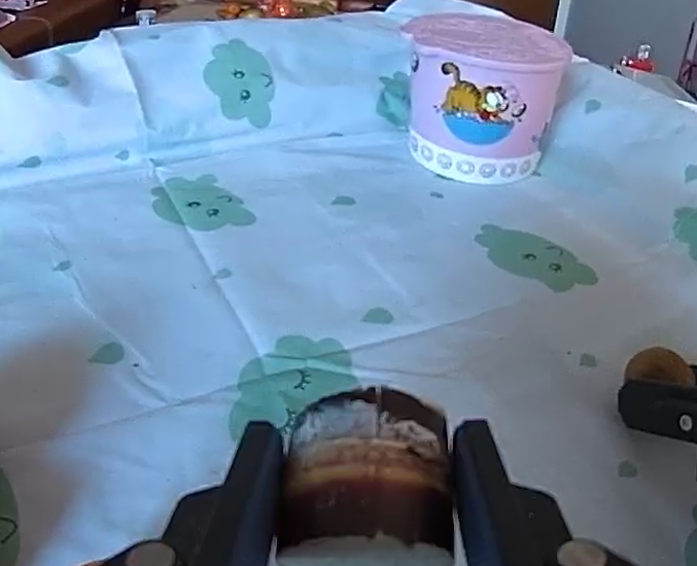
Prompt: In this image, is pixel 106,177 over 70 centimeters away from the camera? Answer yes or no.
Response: No.

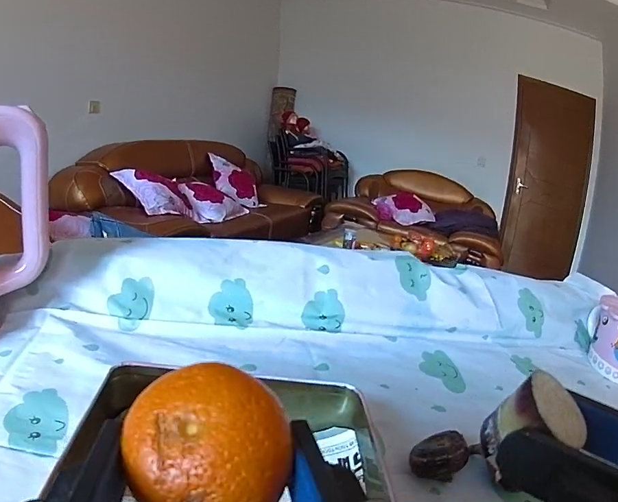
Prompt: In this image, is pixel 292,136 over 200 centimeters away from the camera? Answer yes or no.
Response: Yes.

